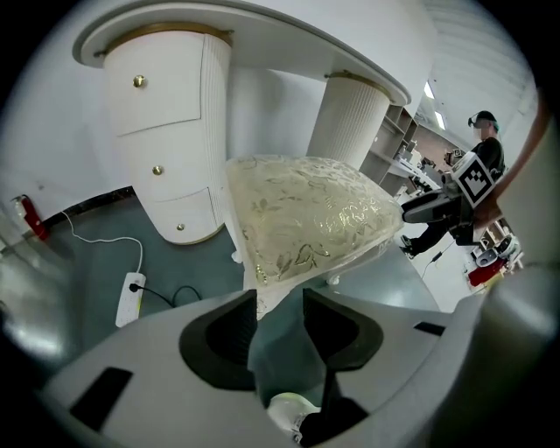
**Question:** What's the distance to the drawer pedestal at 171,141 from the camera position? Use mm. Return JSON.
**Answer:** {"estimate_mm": 242}

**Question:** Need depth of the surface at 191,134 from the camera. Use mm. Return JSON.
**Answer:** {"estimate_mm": 265}

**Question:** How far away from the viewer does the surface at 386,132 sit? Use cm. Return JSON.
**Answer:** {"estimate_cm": 94.8}

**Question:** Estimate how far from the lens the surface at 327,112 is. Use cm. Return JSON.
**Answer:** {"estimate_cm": 42.3}

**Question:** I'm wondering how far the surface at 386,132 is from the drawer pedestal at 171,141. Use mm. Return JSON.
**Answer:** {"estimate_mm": 1675}

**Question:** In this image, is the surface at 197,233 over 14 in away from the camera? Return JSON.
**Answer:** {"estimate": true}

